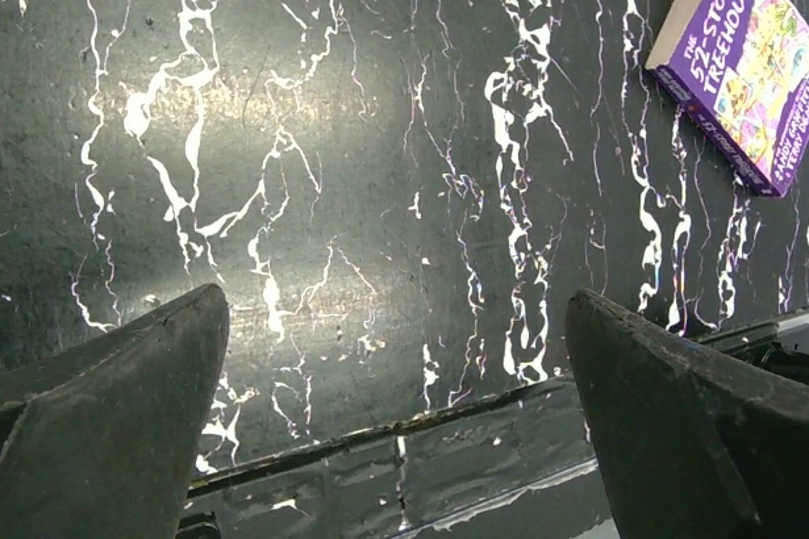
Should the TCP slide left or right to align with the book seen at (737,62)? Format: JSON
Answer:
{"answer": "right"}
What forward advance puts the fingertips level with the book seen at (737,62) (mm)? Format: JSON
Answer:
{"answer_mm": 319}
